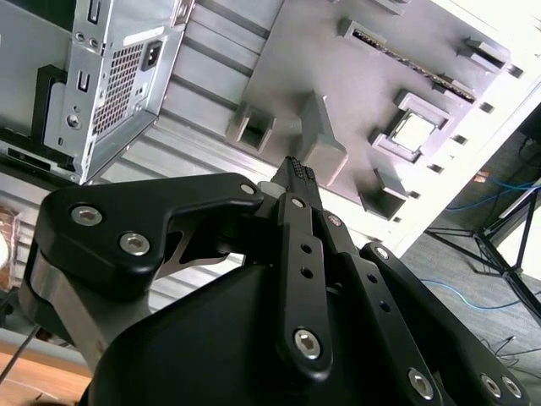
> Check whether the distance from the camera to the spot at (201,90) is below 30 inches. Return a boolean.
True
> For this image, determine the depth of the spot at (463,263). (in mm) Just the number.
1570
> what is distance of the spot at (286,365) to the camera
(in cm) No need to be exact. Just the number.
6
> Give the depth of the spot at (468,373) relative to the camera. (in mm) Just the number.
79
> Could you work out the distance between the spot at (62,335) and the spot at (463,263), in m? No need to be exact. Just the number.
1.79
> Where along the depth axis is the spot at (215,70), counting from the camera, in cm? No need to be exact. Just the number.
34
